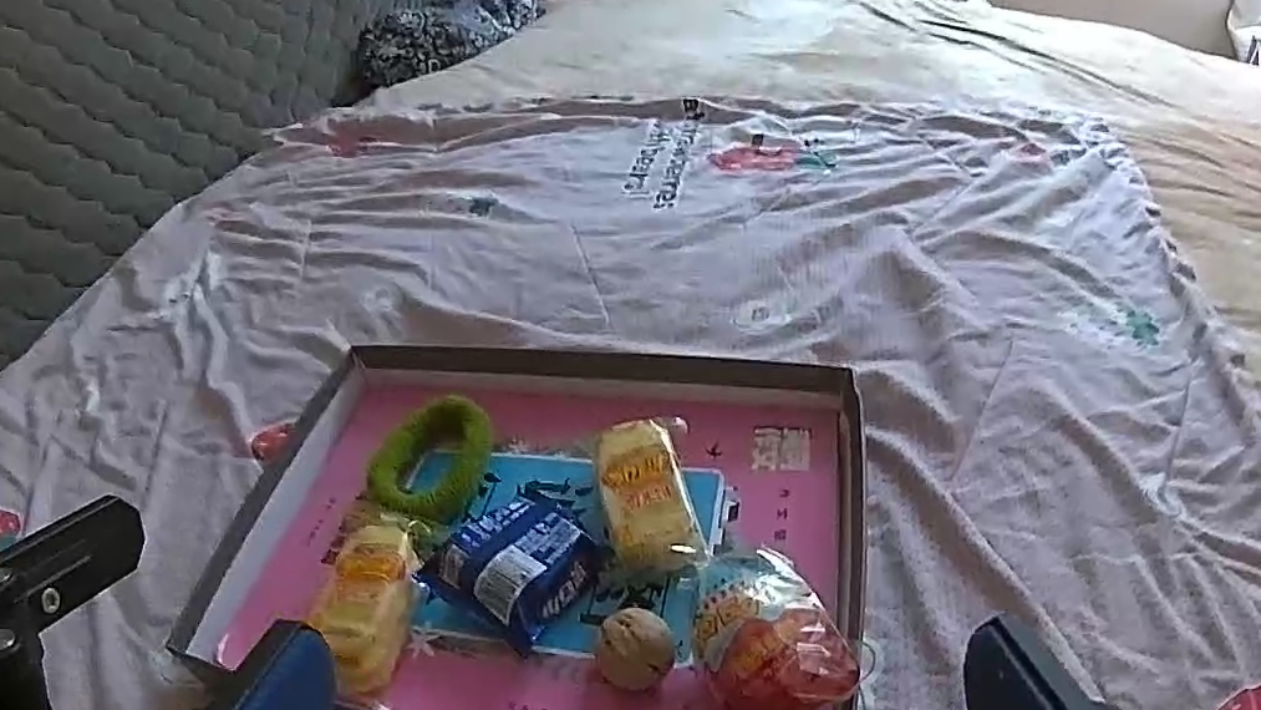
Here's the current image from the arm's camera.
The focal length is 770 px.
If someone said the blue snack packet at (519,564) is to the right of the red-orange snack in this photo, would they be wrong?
yes
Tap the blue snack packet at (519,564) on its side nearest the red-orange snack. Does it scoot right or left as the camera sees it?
left
